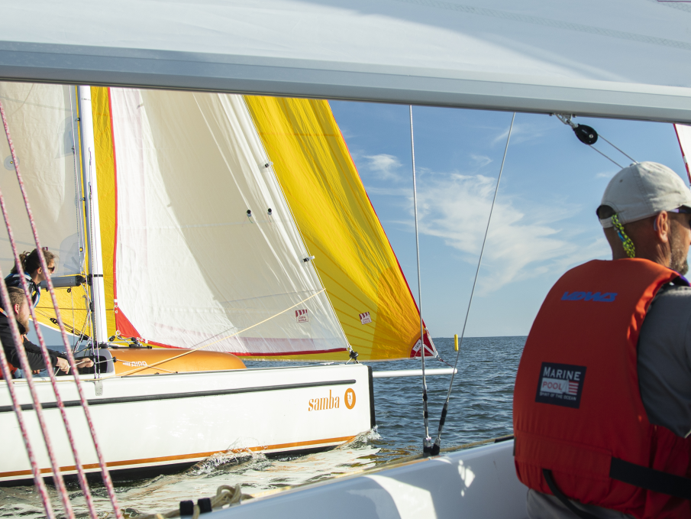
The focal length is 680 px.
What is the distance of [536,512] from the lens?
4.29 ft

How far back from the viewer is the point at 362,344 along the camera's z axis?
7.70m

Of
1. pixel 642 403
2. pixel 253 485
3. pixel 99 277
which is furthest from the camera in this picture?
pixel 99 277

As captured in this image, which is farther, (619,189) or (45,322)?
(45,322)

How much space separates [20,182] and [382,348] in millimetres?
6358

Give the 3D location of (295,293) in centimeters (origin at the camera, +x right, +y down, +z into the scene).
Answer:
(-55, 37, 752)

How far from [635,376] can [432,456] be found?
951 mm

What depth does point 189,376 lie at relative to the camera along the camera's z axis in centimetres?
485

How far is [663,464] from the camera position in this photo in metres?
1.12

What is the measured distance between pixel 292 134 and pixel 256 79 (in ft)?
21.1

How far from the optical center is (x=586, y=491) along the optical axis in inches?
46.0

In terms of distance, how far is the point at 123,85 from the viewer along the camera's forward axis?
4.54 ft

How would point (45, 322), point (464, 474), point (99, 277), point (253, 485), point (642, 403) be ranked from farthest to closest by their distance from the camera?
1. point (45, 322)
2. point (99, 277)
3. point (253, 485)
4. point (464, 474)
5. point (642, 403)

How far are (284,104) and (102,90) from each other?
2.02 metres

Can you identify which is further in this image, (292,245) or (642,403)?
(292,245)

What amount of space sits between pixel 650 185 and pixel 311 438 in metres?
4.60

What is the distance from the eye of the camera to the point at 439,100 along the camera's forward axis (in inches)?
58.8

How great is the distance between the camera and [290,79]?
142cm

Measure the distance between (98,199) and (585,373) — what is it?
688cm

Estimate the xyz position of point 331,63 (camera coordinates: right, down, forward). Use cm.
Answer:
(-3, -42, 144)

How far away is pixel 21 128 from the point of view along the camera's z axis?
6.77 meters

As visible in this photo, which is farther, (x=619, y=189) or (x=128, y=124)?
(x=128, y=124)

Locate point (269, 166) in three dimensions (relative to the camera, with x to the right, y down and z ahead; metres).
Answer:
(-0.84, -1.02, 7.49)
